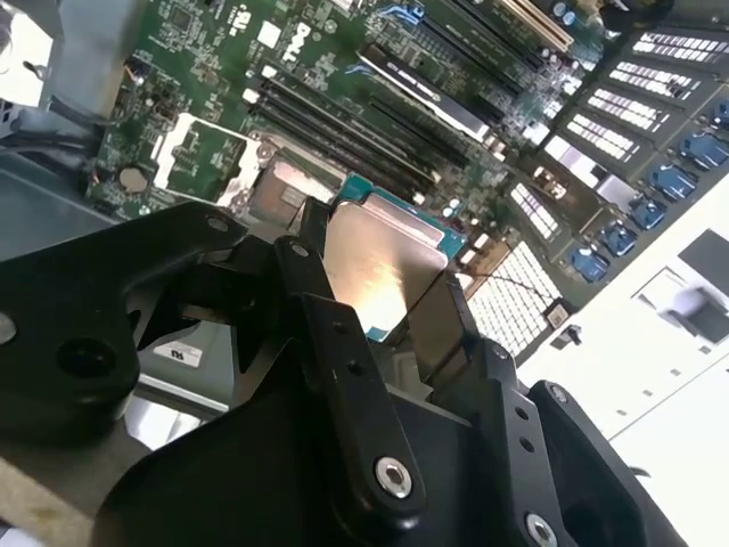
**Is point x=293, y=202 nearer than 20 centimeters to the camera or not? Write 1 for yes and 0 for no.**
0

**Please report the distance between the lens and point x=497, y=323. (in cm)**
Approx. 32.5 centimeters.

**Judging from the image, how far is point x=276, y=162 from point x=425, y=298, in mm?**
Approx. 235 millimeters.

